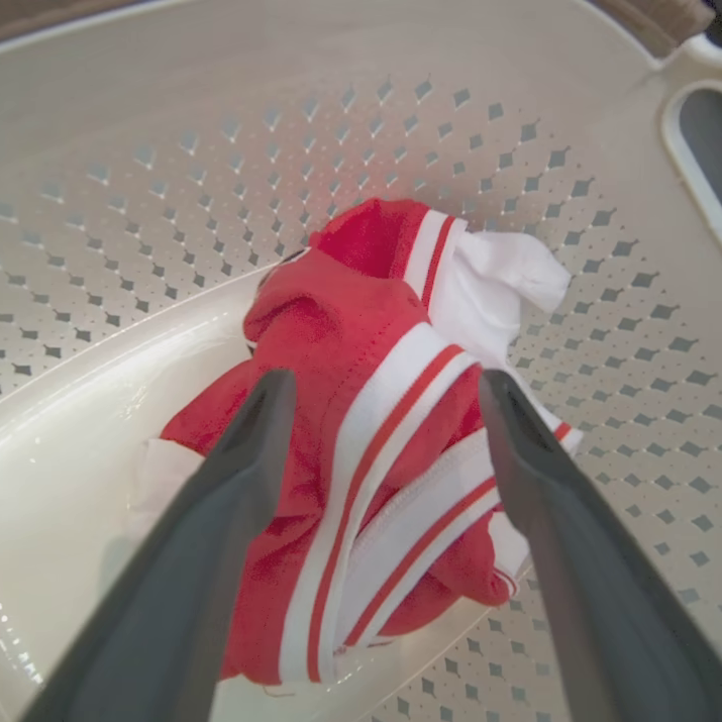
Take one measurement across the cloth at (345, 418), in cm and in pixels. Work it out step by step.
Actual span ≈ 15.6 cm
Edges: (307, 679), (378, 201)
Span in the image = √((378 − 307)² + (679 − 201)²) = 483 px
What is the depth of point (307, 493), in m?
0.133
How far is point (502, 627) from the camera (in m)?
0.197
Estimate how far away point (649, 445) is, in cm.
18.0
